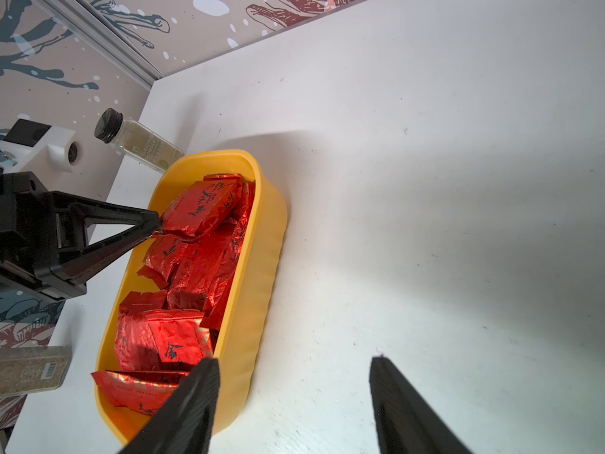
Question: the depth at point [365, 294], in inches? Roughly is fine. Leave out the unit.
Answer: 8

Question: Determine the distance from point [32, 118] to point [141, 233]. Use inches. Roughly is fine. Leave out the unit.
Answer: 18

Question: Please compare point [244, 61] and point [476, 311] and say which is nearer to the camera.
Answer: point [476, 311]

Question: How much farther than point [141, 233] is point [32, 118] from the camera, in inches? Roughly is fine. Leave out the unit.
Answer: 9

